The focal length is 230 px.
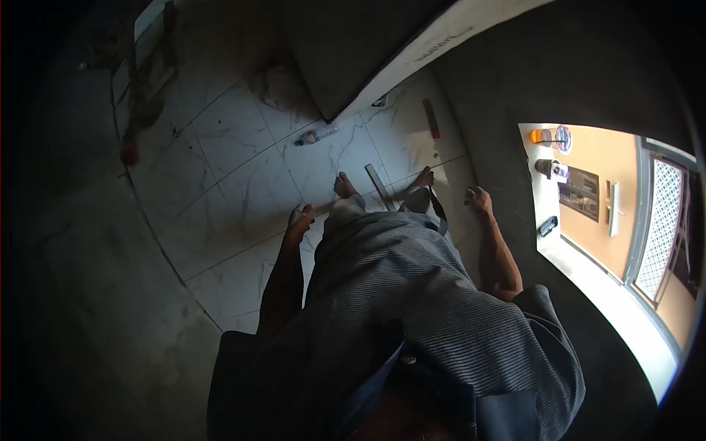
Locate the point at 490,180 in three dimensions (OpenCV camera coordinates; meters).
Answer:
(0.688, -0.261, 1.026)

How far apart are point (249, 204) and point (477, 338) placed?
4.949 ft

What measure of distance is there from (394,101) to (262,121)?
0.794m

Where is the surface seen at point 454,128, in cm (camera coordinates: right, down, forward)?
(53.6, -57.0, 109.7)

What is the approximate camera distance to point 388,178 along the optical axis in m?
1.266

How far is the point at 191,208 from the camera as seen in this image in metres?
1.446

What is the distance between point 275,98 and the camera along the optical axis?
1.086 metres

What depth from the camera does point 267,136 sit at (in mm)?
1212

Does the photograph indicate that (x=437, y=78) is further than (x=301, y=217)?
Yes

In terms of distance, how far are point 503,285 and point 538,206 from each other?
0.606 m

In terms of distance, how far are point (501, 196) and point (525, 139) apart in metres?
0.416

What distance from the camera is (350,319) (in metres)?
0.212

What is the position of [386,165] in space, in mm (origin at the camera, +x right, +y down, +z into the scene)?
(154, -371, 1250)

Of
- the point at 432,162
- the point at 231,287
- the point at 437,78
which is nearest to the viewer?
the point at 437,78

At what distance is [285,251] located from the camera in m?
0.482

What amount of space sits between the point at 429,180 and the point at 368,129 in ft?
1.547

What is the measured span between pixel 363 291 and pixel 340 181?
1087 millimetres

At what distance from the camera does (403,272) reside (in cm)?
28.2

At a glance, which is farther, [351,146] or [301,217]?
[351,146]

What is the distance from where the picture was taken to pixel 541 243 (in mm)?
726

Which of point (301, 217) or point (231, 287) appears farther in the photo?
point (231, 287)

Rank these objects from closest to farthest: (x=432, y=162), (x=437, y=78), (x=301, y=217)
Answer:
1. (x=301, y=217)
2. (x=437, y=78)
3. (x=432, y=162)

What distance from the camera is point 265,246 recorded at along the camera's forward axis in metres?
1.455
